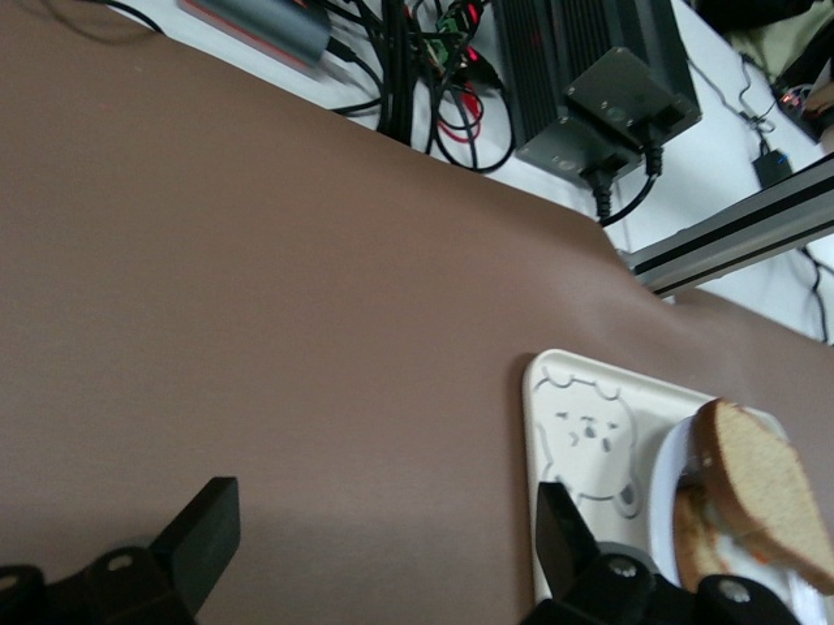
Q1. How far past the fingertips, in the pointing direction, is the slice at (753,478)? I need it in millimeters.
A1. 189 mm.

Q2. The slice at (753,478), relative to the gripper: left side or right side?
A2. Right.

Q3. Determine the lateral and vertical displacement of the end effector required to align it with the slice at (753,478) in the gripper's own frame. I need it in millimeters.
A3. 248 mm right / 69 mm down.

